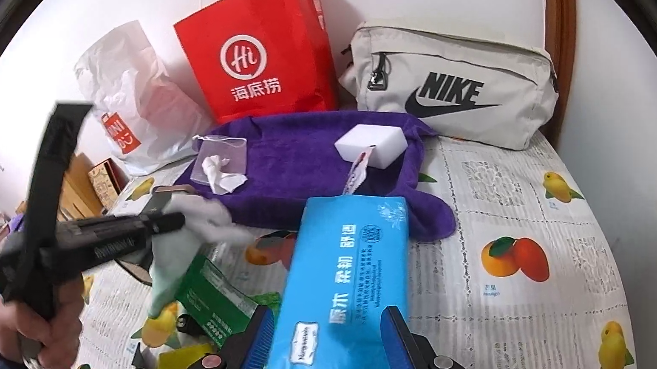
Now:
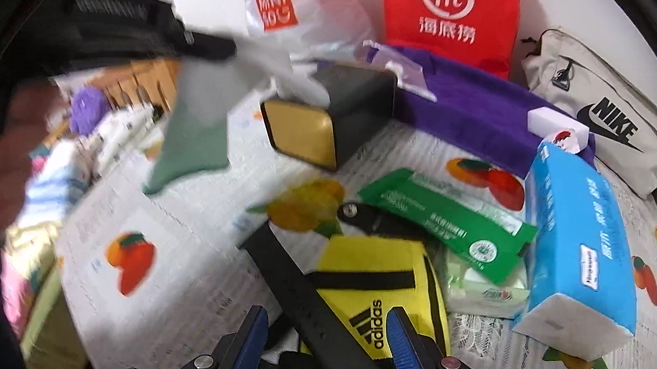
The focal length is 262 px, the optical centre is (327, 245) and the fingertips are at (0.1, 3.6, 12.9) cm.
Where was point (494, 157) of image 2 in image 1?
[286, 223]
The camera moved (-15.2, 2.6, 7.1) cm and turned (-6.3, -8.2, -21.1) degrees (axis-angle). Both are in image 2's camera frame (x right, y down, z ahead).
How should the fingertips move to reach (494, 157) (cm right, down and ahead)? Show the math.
Same point in image 1: (286, 223)
Lens distortion: too large to triangulate
Depth by eye: about 21.0 cm
Right of the camera: about 16.6 cm
Down from the camera: about -8.7 cm
Offset = (right, down, depth) - fingertips = (16.6, -8.7, 21.0) - (0.1, 3.6, 12.9) = (16.5, -12.3, 8.1) cm
Between the fingers? no
